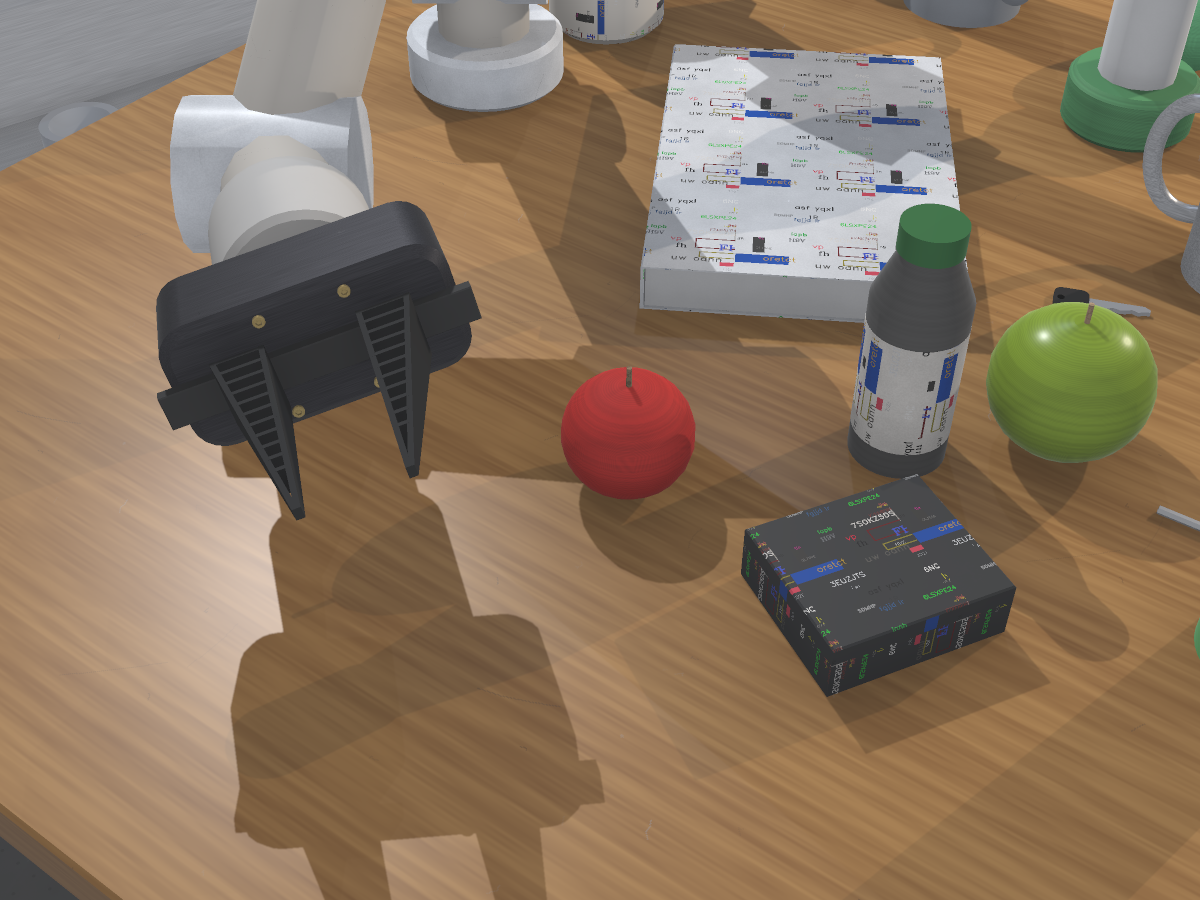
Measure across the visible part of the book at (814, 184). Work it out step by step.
Physical size: about 16.9 cm
Edge pixels: (654, 177), (957, 192)
Apparent size = sqrt((957 - 654)^2 + (192 - 177)^2) = 303 px
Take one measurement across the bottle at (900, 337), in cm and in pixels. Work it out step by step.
Physical size: about 4.6 cm
Edge pixels: (863, 330), (966, 351)
Apparent size = sqrt((966 - 863)^2 + (351 - 330)^2) = 105 px
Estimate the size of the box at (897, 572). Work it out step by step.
Physical size: about 9.2 cm
Edge pixels: (772, 618), (977, 543)
Apparent size = sqrt((977 - 772)^2 + (618 - 543)^2) = 218 px
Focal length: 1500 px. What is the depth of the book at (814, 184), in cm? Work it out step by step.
Depth = focal length * physical size / apparent size = 1500 * 16.9 / 303 = 83.7 cm
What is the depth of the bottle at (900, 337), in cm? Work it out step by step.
Depth = focal length * physical size / apparent size = 1500 * 4.6 / 105 = 65.7 cm
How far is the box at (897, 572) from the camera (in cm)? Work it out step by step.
Depth = focal length * physical size / apparent size = 1500 * 9.2 / 218 = 63.3 cm
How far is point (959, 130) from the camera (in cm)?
93.8
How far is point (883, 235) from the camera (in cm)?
80.5
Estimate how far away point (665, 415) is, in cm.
66.0
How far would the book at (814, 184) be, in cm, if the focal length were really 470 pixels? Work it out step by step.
Depth = focal length * physical size / apparent size = 470 * 16.9 / 303 = 26.2 cm
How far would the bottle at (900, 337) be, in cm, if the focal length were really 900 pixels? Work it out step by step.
Depth = focal length * physical size / apparent size = 900 * 4.6 / 105 = 39.4 cm
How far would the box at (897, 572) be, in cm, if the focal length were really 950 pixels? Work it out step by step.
Depth = focal length * physical size / apparent size = 950 * 9.2 / 218 = 40.1 cm
